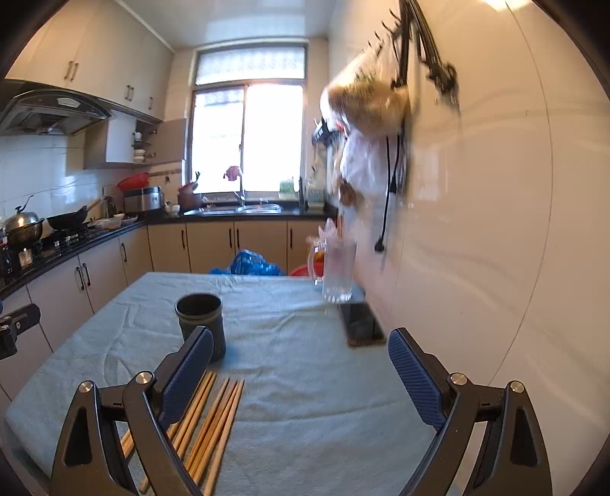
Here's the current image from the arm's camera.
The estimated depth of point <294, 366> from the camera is 368 millimeters.
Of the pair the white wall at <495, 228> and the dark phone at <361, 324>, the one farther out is the dark phone.
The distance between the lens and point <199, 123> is 1842 millimeters.
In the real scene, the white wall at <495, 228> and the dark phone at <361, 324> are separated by 330 millimeters, point to point.
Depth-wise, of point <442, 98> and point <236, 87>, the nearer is point <442, 98>.
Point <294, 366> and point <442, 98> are 635 millimeters apart.
